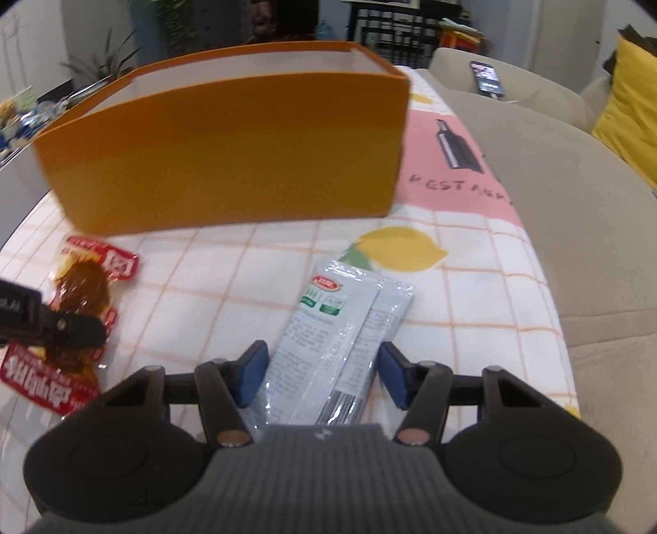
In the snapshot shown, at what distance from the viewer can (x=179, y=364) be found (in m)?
0.155

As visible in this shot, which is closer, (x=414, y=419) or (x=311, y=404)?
(x=414, y=419)

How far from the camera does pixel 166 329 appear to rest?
170 mm

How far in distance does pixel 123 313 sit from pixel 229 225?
105 millimetres

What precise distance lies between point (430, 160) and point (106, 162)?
314mm

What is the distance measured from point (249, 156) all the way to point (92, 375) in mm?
169

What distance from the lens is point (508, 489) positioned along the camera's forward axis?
37 mm

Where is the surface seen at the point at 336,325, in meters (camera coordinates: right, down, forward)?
(0.006, 0.024, 0.149)

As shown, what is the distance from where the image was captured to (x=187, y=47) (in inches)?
79.68

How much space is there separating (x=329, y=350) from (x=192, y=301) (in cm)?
9.9

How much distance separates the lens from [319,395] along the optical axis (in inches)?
5.08

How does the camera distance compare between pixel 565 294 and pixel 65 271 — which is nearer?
pixel 65 271

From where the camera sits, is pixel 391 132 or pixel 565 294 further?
pixel 565 294

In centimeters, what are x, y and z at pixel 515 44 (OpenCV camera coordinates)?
(136.6, -165.7, 139.4)

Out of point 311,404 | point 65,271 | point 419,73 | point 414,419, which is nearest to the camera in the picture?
point 414,419

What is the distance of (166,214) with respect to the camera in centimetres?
21.6

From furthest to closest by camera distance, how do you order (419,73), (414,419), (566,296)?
(419,73)
(566,296)
(414,419)

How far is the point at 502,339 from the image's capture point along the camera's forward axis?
0.547ft

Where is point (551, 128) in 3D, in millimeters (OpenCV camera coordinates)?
(508, -332, 490)

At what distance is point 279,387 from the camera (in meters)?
0.132

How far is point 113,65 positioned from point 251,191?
6.976 feet

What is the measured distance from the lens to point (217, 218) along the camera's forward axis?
22.5 cm

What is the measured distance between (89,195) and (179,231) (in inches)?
3.43
